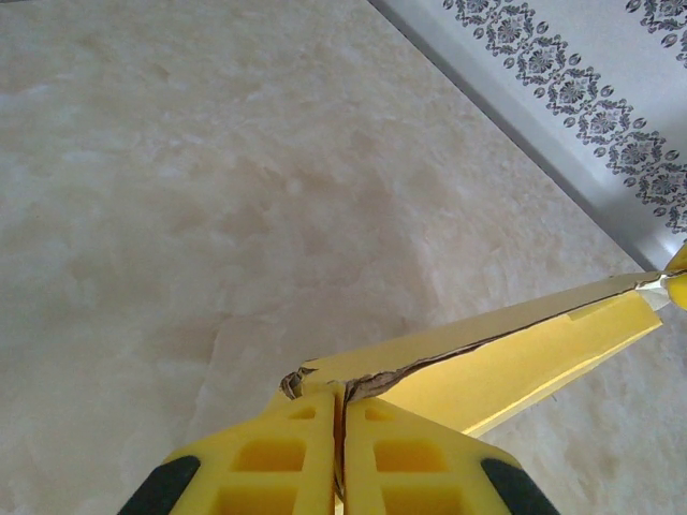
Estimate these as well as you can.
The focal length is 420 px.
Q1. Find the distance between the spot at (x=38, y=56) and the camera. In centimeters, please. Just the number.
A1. 26.6

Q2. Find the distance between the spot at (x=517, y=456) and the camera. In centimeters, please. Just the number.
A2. 29.6

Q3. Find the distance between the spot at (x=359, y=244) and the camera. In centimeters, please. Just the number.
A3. 32.5

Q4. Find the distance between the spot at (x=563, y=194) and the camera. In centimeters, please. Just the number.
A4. 55.9

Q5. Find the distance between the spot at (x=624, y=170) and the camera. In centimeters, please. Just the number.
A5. 57.9

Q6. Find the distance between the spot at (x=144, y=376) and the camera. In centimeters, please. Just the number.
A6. 20.6

